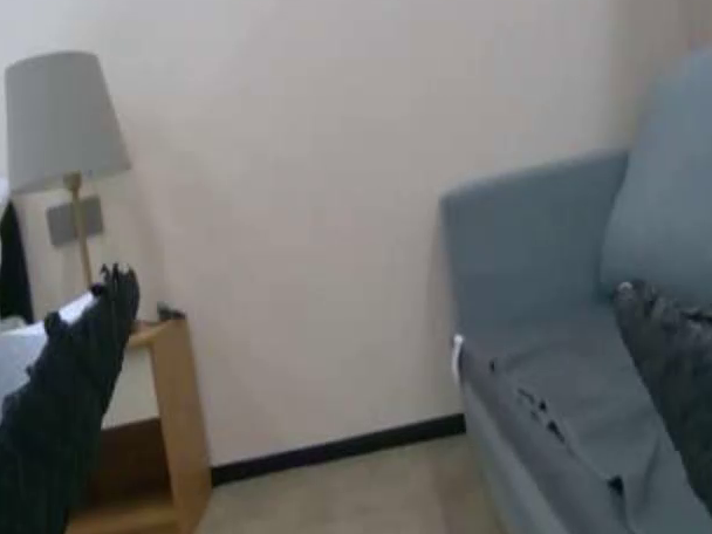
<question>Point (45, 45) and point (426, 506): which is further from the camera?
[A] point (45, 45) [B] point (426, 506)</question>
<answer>A</answer>
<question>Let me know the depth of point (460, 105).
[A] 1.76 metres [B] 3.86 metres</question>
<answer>A</answer>
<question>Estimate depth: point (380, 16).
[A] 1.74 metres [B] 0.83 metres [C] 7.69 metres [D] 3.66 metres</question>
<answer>A</answer>
